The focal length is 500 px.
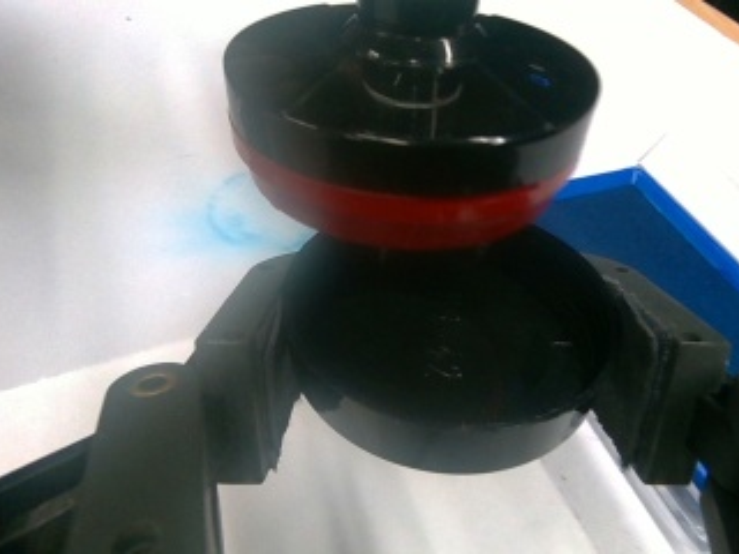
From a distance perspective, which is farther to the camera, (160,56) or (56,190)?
(160,56)

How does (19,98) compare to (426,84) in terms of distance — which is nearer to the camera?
(426,84)

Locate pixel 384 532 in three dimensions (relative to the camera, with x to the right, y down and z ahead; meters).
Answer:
(0.004, 0.067, 0.131)

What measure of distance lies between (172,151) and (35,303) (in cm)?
8.2

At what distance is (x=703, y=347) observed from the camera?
2.52 inches

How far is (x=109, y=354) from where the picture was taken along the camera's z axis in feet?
0.503

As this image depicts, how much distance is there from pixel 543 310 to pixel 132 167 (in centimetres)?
17.9

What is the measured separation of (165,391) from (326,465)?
8.6 centimetres

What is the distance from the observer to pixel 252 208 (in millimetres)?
198

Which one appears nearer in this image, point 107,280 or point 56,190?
point 107,280

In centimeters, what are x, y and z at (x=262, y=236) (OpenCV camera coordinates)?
(-4.0, -1.5, 18.9)

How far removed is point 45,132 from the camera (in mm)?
209

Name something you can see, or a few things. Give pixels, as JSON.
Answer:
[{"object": "red band", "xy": [416, 215]}, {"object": "black round cap", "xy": [451, 370]}]

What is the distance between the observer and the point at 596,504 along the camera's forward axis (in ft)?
0.464

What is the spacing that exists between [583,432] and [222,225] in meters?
0.145

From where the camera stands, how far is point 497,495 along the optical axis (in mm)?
140

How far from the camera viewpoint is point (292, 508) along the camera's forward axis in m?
0.132

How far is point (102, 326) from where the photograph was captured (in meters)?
0.159
